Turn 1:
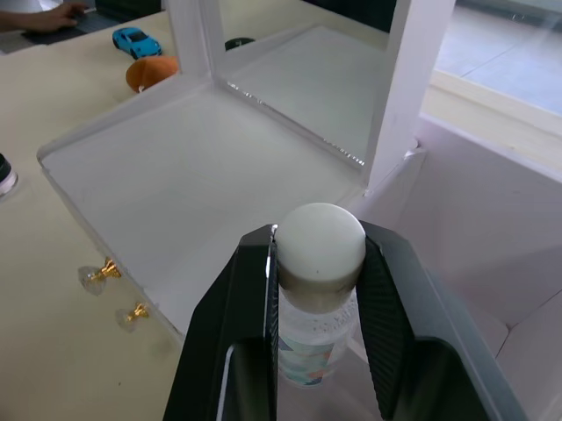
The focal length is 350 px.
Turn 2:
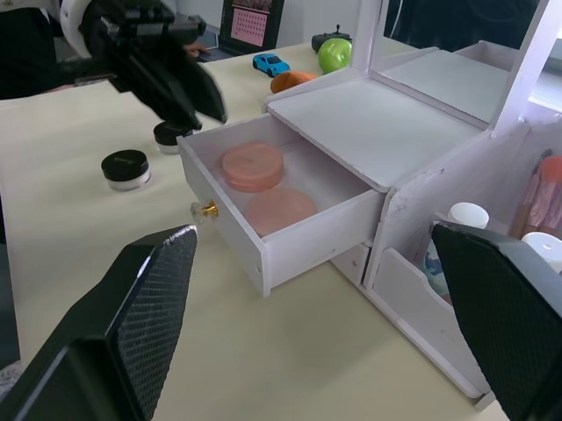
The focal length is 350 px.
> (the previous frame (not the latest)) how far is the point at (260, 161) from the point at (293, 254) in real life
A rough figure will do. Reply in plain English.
The actual distance between the point at (293, 254) and the point at (260, 161) is close to 13 centimeters.
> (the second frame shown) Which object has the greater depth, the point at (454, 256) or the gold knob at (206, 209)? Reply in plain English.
Between the point at (454, 256) and the gold knob at (206, 209), the object deeper in the scene is the gold knob at (206, 209).
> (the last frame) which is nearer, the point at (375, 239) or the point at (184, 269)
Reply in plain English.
Out of the point at (375, 239) and the point at (184, 269), closest to the camera is the point at (184, 269).
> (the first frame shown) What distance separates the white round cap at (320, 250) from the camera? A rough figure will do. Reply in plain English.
Along the camera's viewing axis, the white round cap at (320, 250) is 8 centimeters out.
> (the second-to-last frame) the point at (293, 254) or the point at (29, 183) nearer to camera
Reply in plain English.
Of the point at (293, 254) and the point at (29, 183), the lower depth value goes to the point at (293, 254).
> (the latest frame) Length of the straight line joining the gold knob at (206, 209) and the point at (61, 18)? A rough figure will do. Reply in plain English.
A string stretched from the gold knob at (206, 209) to the point at (61, 18) would measure 16 centimeters.
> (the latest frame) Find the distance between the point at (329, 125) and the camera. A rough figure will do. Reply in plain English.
The point at (329, 125) appears at a camera distance of 29 centimeters.
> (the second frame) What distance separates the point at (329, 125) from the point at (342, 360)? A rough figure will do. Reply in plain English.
The distance separating the point at (329, 125) and the point at (342, 360) is roughly 19 centimeters.
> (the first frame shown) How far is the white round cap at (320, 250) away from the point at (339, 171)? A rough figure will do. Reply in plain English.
The distance from the white round cap at (320, 250) to the point at (339, 171) is 12 centimeters.
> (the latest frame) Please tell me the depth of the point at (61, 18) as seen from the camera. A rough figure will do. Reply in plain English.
From the lens, the point at (61, 18) is about 23 centimeters away.
